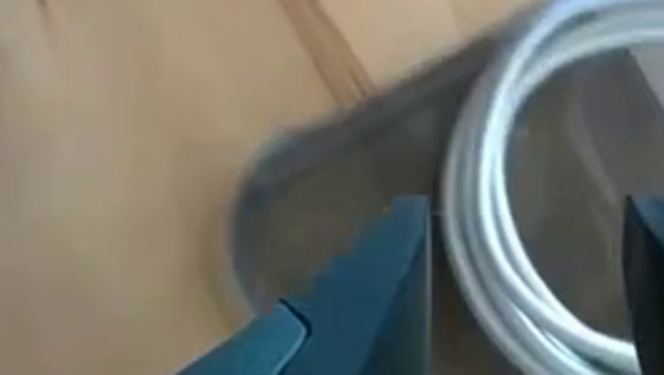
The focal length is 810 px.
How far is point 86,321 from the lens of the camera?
9.10 inches

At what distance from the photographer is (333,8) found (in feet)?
0.863

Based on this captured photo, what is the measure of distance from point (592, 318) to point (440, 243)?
0.206 feet

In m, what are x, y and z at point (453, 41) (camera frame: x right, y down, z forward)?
(0.042, -0.050, 0.274)

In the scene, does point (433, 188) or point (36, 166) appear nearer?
point (36, 166)

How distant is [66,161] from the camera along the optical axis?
0.235 metres

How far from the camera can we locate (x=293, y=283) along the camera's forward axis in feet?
0.813

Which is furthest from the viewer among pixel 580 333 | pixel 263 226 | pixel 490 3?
pixel 490 3

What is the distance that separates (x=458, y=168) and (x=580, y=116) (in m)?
0.078

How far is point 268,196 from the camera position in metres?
0.249

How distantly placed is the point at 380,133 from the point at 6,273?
0.362ft

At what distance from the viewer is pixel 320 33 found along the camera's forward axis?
261mm

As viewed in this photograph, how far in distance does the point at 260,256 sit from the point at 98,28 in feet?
0.261

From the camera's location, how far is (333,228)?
25.3 centimetres

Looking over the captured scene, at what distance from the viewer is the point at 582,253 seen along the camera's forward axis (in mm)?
279

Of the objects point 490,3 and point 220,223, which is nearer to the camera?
point 220,223

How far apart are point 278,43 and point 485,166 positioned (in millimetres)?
77

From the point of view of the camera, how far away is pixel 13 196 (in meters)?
0.230

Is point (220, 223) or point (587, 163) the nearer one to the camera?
point (220, 223)

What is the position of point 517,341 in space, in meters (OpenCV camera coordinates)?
(0.051, 0.042, 0.224)

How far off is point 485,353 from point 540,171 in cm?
6.4

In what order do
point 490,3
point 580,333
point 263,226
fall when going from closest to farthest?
point 580,333
point 263,226
point 490,3

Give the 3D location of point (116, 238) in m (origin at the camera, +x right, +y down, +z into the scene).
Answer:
(-0.057, 0.013, 0.236)
